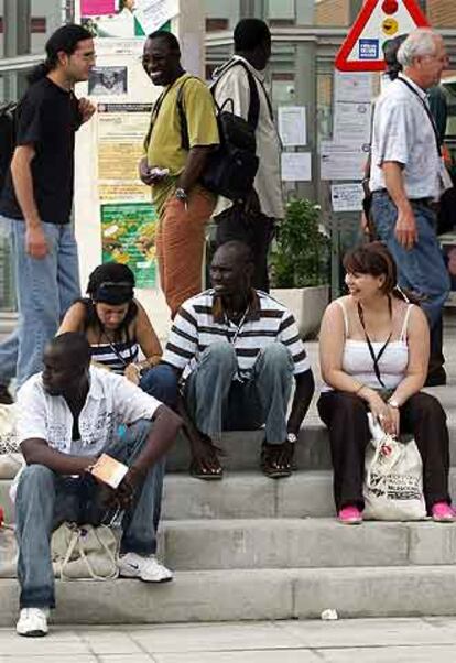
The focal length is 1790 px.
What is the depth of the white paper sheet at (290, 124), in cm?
1572.7
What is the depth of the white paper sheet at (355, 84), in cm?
1532.0
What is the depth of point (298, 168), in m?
15.695
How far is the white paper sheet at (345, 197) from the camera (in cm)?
1532.0
